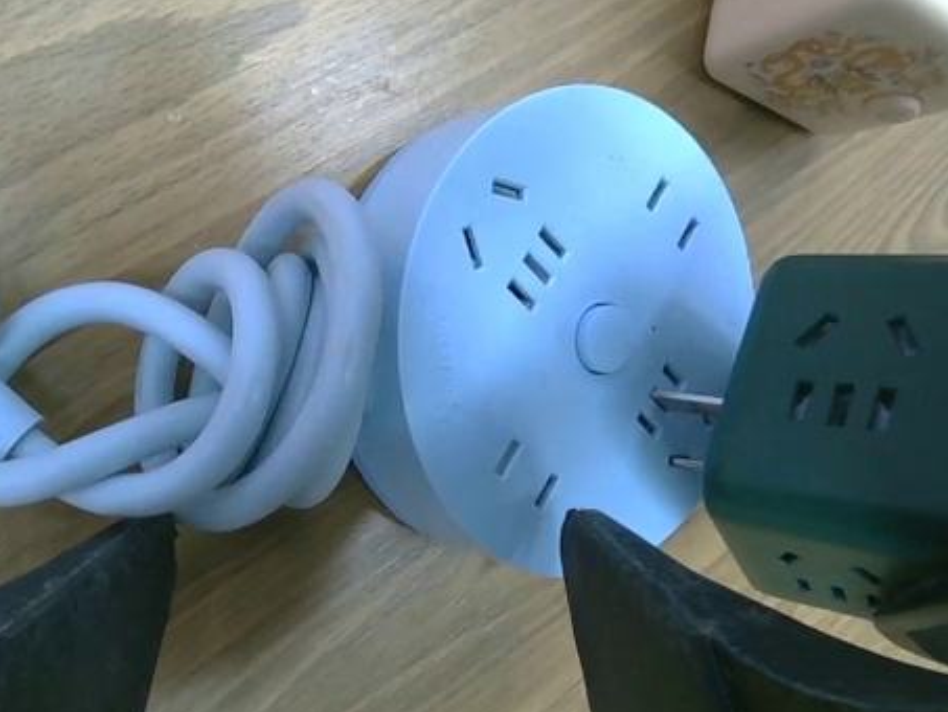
**Question:** Suppose the photo is turned upside down. Does the cream cube adapter near [852, 26] end up nearer the bottom than the round pale blue socket hub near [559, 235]?
**Answer:** yes

**Question:** Would denying that the dark green cube plug adapter near [886, 445] is to the left of the round pale blue socket hub be a mistake?
**Answer:** no

**Question:** Which of the round pale blue socket hub or the dark green cube plug adapter near [886, 445] would a right-to-left scan of the image pass over first?
**Answer:** the dark green cube plug adapter

**Question:** In a left-to-right scan of the image, is the cream cube adapter near [852, 26] met after or before the midpoint?
**Answer:** after

**Question:** In a Cartesian frame with y pointing up over the image, would subtracting the y of the cream cube adapter near [852, 26] from the y of the dark green cube plug adapter near [886, 445] give a positive or negative number?
**Answer:** negative

**Question:** Coming at the cream cube adapter near [852, 26] from the side nearest the gripper: is that from the left or right in the image?
**Answer:** left

